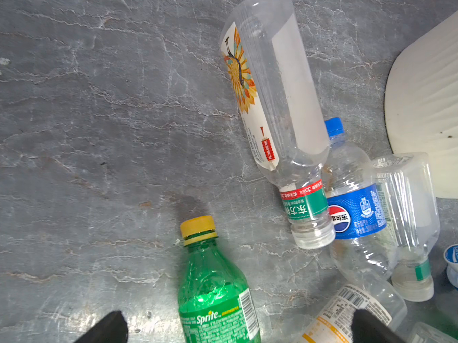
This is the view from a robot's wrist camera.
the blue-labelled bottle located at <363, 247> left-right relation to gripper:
right
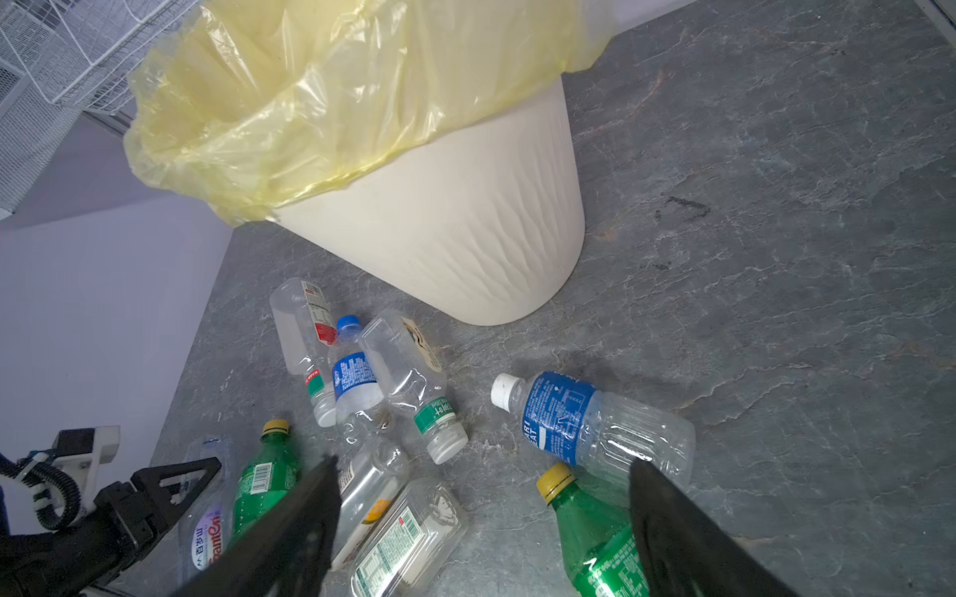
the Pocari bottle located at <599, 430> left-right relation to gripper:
right
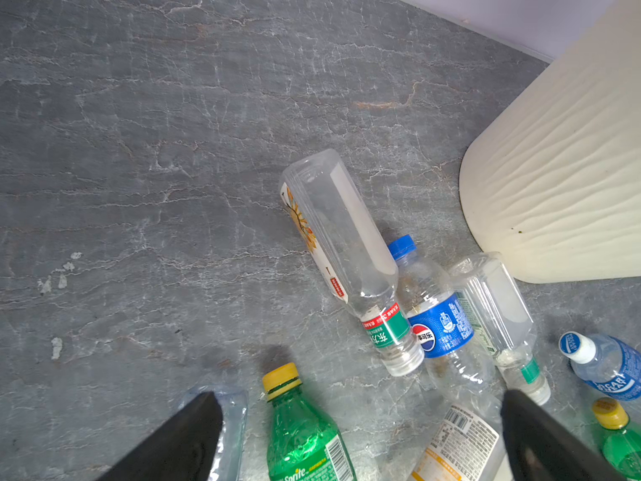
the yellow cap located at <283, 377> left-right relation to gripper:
left
